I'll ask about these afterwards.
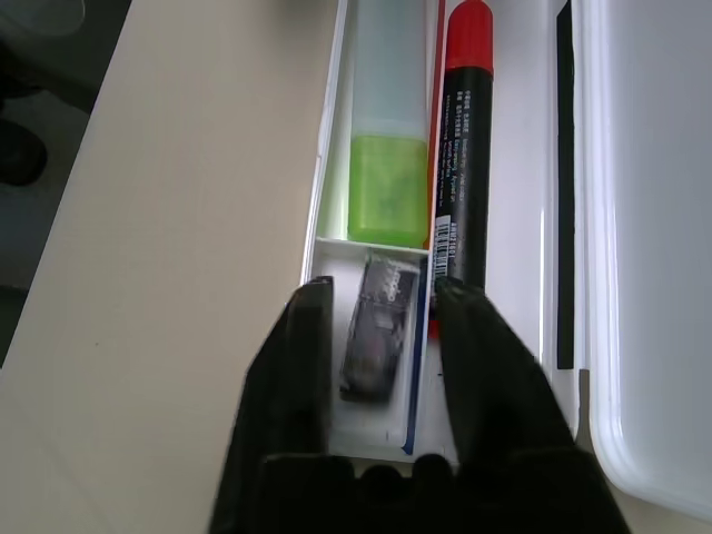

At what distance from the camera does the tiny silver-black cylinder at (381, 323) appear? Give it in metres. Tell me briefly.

About 0.130 m from the camera.

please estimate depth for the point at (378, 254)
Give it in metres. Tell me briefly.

Roughly 0.137 m.

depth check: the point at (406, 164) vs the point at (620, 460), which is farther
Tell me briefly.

Looks like the point at (406, 164).

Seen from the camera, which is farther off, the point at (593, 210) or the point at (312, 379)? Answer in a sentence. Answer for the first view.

The point at (593, 210) is deeper.

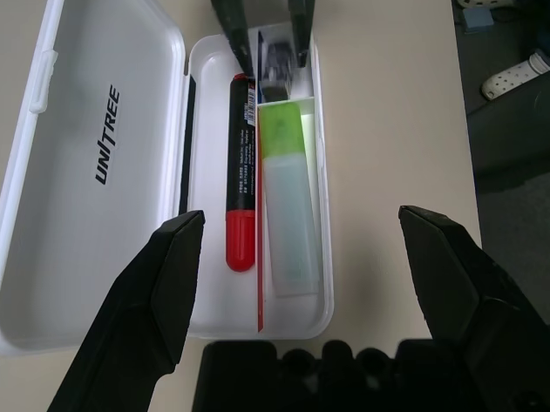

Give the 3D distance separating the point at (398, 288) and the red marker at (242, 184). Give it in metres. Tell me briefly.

Close to 0.100 m.

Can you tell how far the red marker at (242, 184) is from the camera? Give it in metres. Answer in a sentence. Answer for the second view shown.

That's 0.195 m.

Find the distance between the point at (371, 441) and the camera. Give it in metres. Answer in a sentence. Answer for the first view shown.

I'd say 0.132 m.

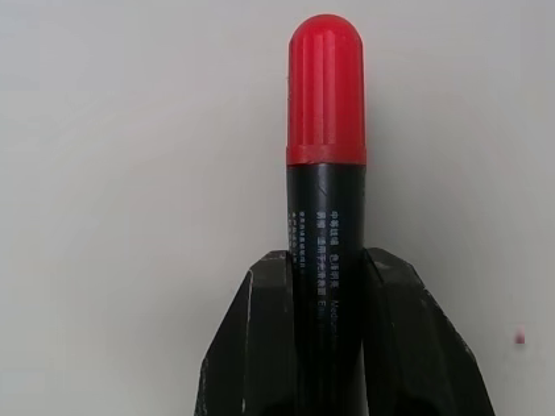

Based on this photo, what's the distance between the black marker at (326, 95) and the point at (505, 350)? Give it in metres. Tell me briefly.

Looks like 0.134 m.

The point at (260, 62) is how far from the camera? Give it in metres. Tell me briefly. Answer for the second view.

Close to 0.224 m.

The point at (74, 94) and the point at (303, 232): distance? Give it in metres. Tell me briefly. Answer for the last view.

Roughly 0.095 m in a straight line.

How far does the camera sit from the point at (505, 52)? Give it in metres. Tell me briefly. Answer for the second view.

1.030 m or so.

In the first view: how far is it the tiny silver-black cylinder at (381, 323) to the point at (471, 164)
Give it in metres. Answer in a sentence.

The distance is about 0.059 m.

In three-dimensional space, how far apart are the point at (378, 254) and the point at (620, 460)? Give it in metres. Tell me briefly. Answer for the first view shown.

Somewhere around 0.086 m.

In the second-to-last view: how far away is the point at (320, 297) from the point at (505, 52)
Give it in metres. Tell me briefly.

roughly 1.201 m

